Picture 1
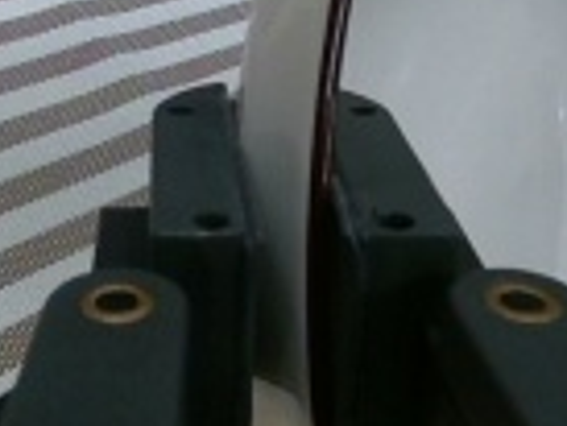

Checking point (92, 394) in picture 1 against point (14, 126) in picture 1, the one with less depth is point (92, 394) in picture 1.
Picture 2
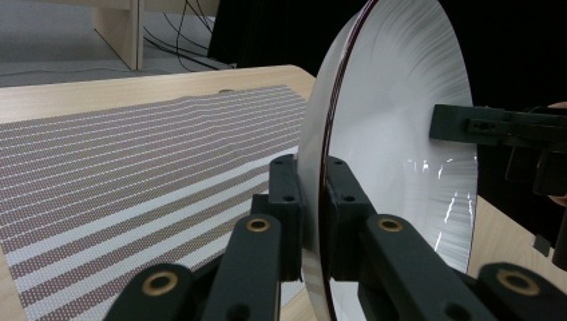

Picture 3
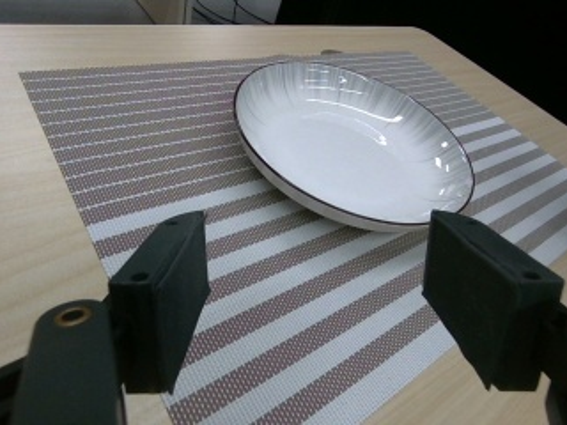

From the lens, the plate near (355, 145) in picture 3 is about 13 inches away.
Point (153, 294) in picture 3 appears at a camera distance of 3 inches.
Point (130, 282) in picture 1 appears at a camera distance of 3 inches.
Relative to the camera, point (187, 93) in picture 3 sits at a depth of 12 inches.
